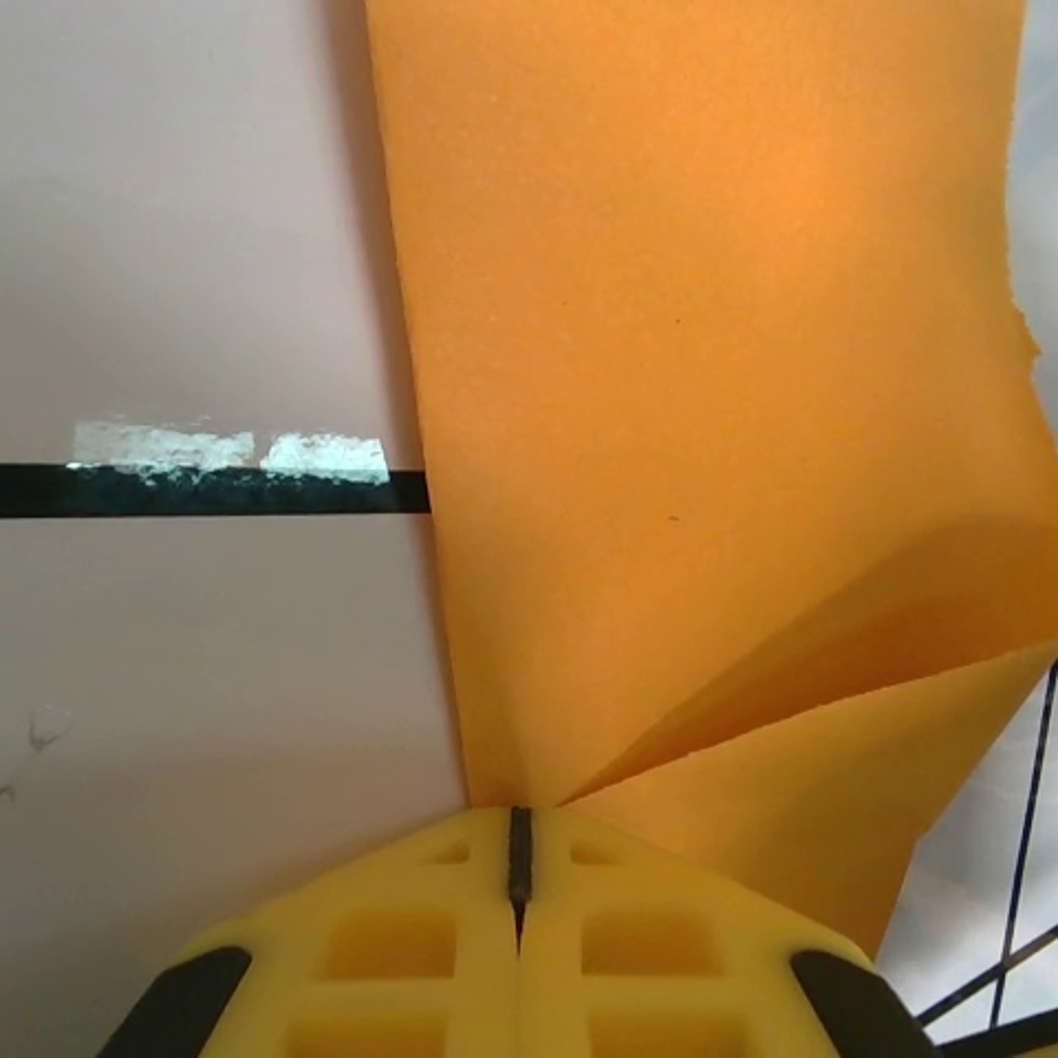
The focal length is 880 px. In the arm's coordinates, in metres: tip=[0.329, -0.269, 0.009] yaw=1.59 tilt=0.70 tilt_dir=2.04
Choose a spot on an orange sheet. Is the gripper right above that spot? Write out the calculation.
Orange sheet: at (768, 552)
Where the gripper would land: (508, 843)
Offset right in the picture ≈ 0.037 m
Offset up in the picture ≈ 0.028 m
Picture right, in the arm's axes = (cos(yaw), sin(yaw)) = (cos(1.59), sin(1.59)) = (-0.019, 1.000)
Picture up, in the arm's axes = (-sin(yaw), cos(yaw)) = (-1.000, -0.019)
Move = offset right * picture right + offset up * picture up = 0.037 * (-0.019, 1.000) + 0.028 * (-1.000, -0.019) = (-0.029, 0.036) m
Goal = tip + move = (0.329, -0.269) + (-0.029, 0.036) = (0.300, -0.233) m
Length of the move = sqrt((-0.029)^2 + 0.036^2) = 0.046 m
Lined up (within 0.02 m)? 0.046 >= 0.02, so no
